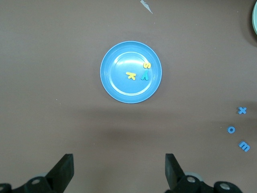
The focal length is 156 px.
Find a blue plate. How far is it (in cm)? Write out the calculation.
Position in the image: (118, 86)
Edges: (100, 72), (162, 72)
Span in the image = 162 - 100 = 62 px
True span ≈ 19.8 cm
Depth = focal length × true span / span in the image = 156 × 19.8 / 62 = 49.8 cm
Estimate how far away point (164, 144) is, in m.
0.55
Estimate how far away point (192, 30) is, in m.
0.50
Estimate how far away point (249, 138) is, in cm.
55.3
